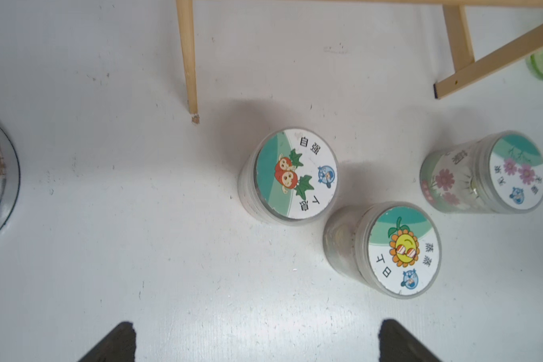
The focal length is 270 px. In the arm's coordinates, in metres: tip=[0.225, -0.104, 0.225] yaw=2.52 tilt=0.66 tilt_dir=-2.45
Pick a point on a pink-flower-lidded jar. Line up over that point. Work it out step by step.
Pink-flower-lidded jar: pixel (488, 174)
Going straight down, the gripper lands at: (208, 256)
Offset right in the image ≈ 0.279 m
Offset up in the image ≈ 0.082 m
Image right, in the arm's axes = (cos(yaw), sin(yaw)) = (cos(2.52), sin(2.52)) = (-0.813, 0.582)
Image up, in the arm's axes = (-sin(yaw), cos(yaw)) = (-0.582, -0.813)
Move = offset right × image right + offset up × image up = 0.279 × (-0.813, 0.582) + 0.082 × (-0.582, -0.813) = (-0.275, 0.096) m
Target = tip + move = (0.225, -0.104) + (-0.275, 0.096) = (-0.050, -0.008) m
Distance to move = √((-0.275)² + 0.096²) = 0.291 m
Lined up before moving (within 0.02 m)? 0.291 ≥ 0.02, so no
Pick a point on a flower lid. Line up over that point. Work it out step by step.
Flower lid: pixel (517, 164)
Going straight down, the gripper lands at: (208, 256)
Offset right in the image ≈ 0.316 m
Offset up in the image ≈ 0.092 m
Image right, in the arm's axes = (cos(yaw), sin(yaw)) = (cos(2.52), sin(2.52)) = (-0.813, 0.582)
Image up, in the arm's axes = (-sin(yaw), cos(yaw)) = (-0.582, -0.813)
Move = offset right × image right + offset up × image up = 0.316 × (-0.813, 0.582) + 0.092 × (-0.582, -0.813) = (-0.310, 0.109) m
Target = tip + move = (0.225, -0.104) + (-0.310, 0.109) = (-0.085, 0.005) m
Distance to move = √((-0.310)² + 0.109²) = 0.329 m
Lined up before moving (within 0.02 m)? 0.329 ≥ 0.02, so no
